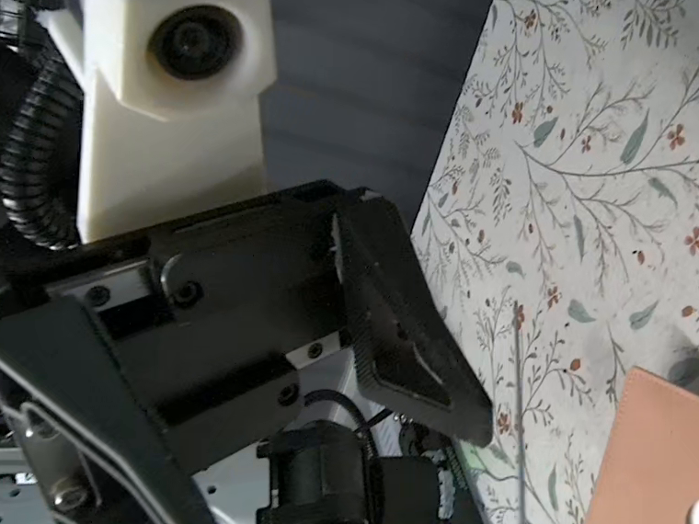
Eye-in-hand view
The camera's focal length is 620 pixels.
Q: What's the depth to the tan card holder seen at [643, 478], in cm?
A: The tan card holder seen at [643, 478] has a depth from the camera of 28.3cm.
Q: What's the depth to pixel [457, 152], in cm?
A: Pixel [457, 152] has a depth from the camera of 61.4cm.
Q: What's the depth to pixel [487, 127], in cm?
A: Pixel [487, 127] has a depth from the camera of 55.5cm.
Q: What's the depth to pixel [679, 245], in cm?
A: Pixel [679, 245] has a depth from the camera of 30.8cm.
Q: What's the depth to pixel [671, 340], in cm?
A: Pixel [671, 340] has a depth from the camera of 30.4cm.
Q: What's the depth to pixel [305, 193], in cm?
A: Pixel [305, 193] has a depth from the camera of 22.1cm.
